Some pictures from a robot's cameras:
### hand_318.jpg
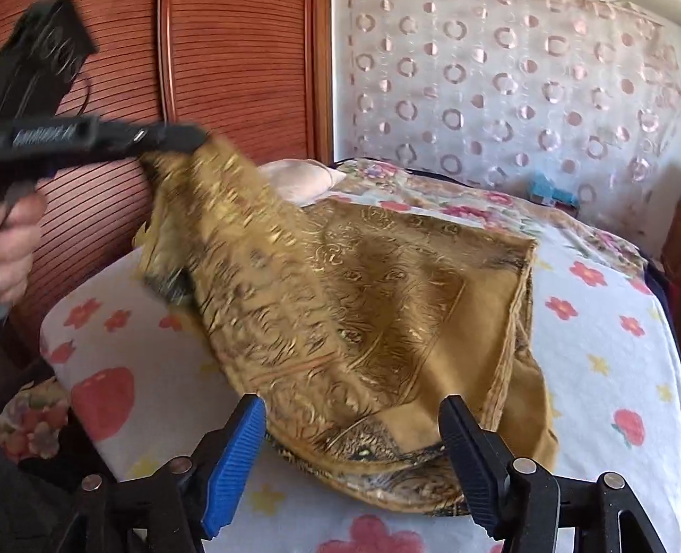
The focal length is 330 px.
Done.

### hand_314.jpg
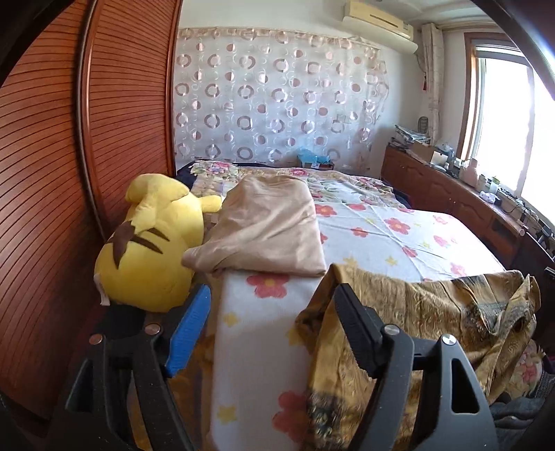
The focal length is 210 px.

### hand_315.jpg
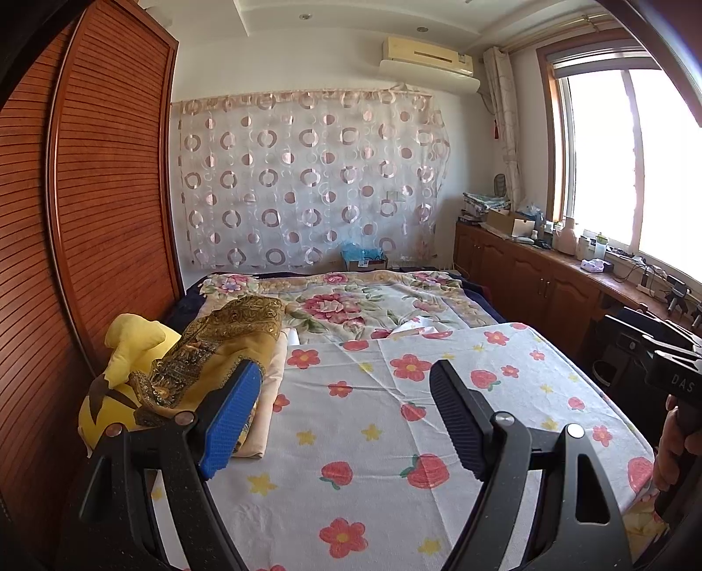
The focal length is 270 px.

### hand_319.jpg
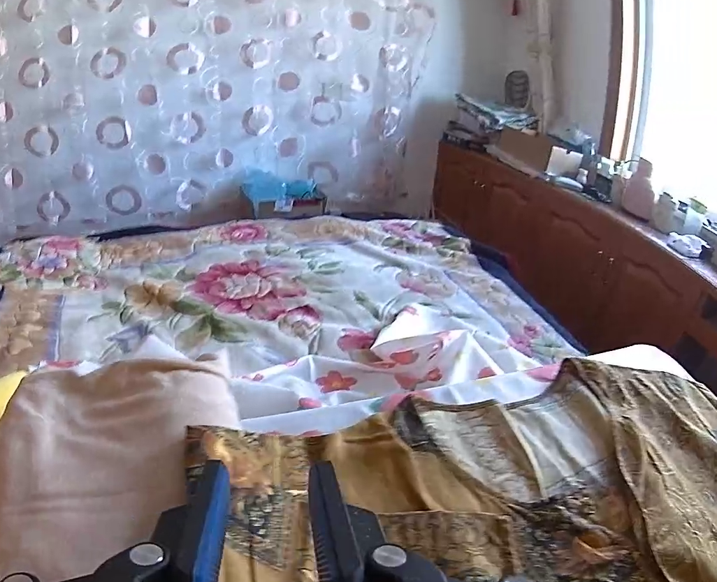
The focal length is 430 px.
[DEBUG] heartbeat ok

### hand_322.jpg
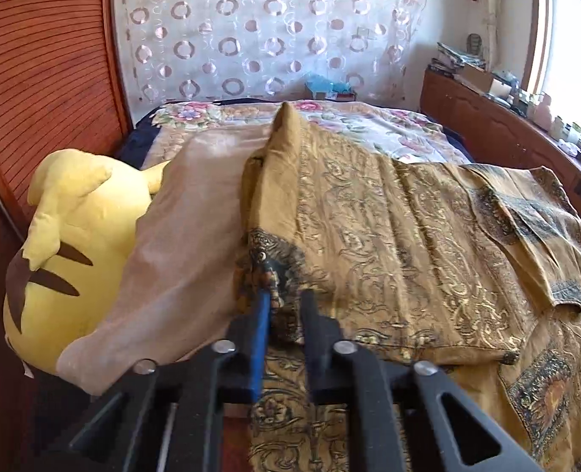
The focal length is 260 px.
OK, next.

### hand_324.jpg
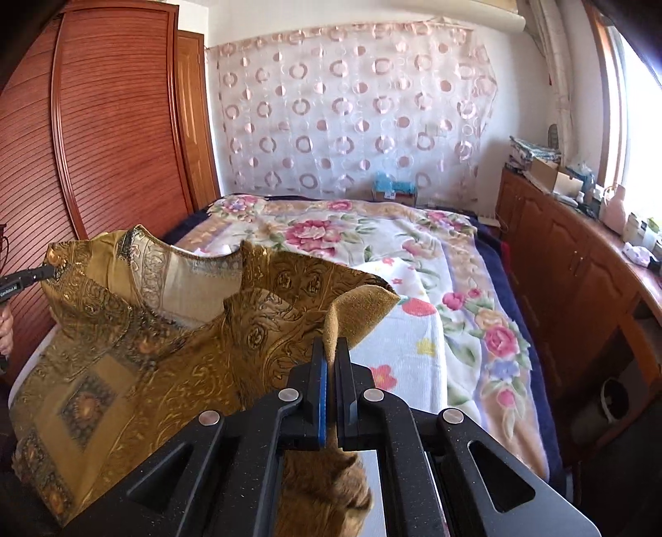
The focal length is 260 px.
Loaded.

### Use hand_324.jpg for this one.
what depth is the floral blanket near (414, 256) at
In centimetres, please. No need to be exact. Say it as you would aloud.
eighty-nine centimetres

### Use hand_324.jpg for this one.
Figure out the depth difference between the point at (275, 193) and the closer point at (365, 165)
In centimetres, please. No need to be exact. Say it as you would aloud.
twenty-nine centimetres

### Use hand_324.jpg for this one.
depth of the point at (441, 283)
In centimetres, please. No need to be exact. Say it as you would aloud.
seventy-six centimetres

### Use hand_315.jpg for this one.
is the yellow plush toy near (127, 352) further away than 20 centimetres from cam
yes

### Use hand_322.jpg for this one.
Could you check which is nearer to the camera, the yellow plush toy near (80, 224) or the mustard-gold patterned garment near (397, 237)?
the mustard-gold patterned garment

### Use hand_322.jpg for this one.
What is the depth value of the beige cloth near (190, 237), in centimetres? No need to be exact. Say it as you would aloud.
sixteen centimetres

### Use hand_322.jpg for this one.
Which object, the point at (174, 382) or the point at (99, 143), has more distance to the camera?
the point at (99, 143)

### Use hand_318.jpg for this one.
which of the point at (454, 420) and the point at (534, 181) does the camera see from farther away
the point at (534, 181)

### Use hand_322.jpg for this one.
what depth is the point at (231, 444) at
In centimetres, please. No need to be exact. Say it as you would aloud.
ten centimetres

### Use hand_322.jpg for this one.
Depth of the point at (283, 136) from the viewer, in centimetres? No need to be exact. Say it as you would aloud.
nineteen centimetres

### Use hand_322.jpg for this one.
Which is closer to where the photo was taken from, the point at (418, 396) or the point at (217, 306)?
the point at (418, 396)

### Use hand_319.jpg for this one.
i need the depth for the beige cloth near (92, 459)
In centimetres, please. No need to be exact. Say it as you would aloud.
seventeen centimetres

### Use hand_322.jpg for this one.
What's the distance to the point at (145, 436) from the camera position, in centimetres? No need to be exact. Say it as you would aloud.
four centimetres

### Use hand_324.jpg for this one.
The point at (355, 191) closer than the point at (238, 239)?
no

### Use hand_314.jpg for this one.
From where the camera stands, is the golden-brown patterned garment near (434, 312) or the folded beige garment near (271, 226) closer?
the golden-brown patterned garment

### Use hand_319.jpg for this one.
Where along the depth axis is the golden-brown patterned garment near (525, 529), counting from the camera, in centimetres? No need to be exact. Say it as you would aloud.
twenty-two centimetres

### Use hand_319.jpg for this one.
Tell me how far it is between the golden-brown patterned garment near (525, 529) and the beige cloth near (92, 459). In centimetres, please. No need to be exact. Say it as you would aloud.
twenty-five centimetres

